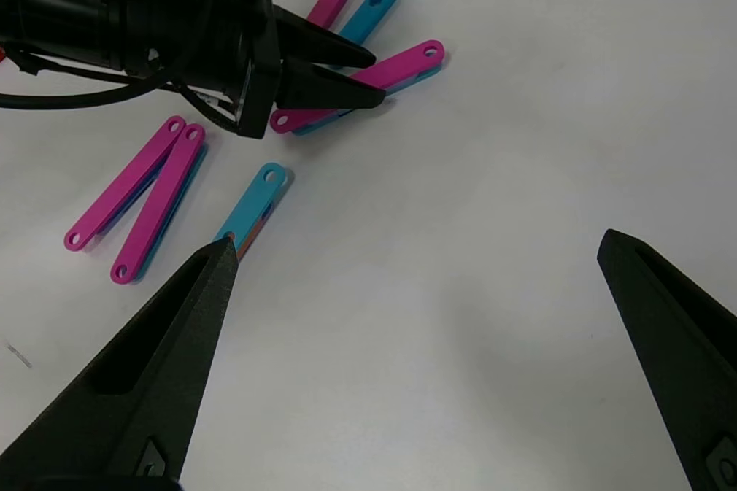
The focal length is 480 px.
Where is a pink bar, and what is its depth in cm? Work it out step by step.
Location: (159, 205)
Opposite edges: (119, 283), (198, 125)
Size in pixels = √((198 − 119)² + (283 − 125)²) = 177 px
Real size ≈ 12.9 cm
Depth = focal length × real size ÷ size in pixels = 480 × 12.9 ÷ 177 = 35.0 cm
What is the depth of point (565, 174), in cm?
28.1
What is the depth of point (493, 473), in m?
0.239
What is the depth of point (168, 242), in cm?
34.1
